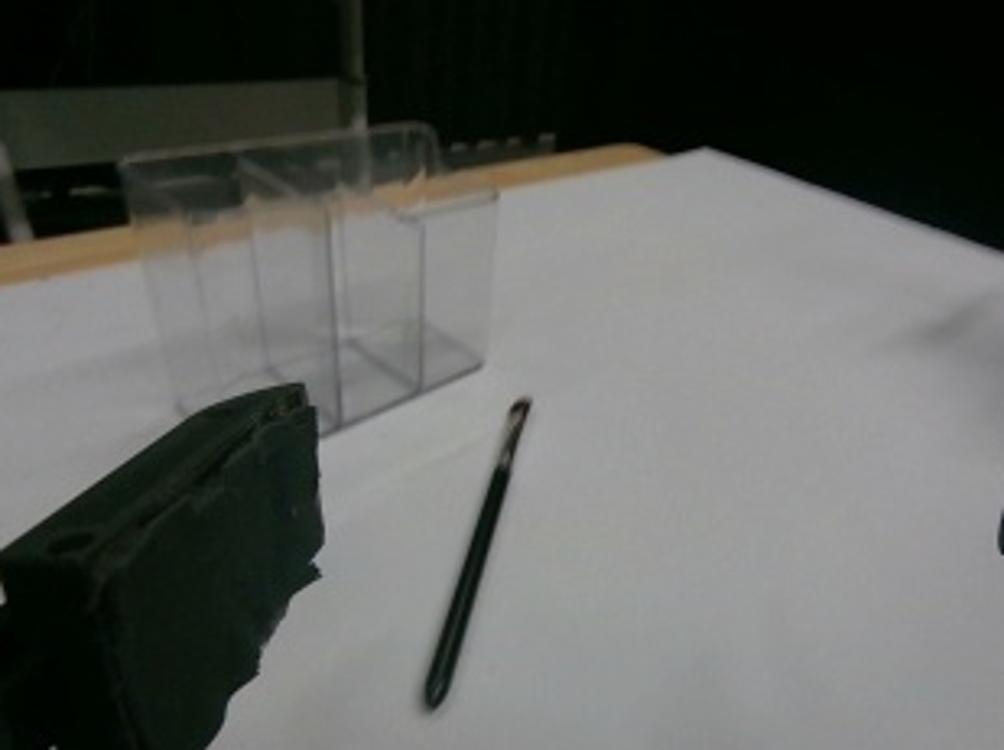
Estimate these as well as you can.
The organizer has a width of 13.1 centimeters.
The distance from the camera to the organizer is 24.0 centimeters.
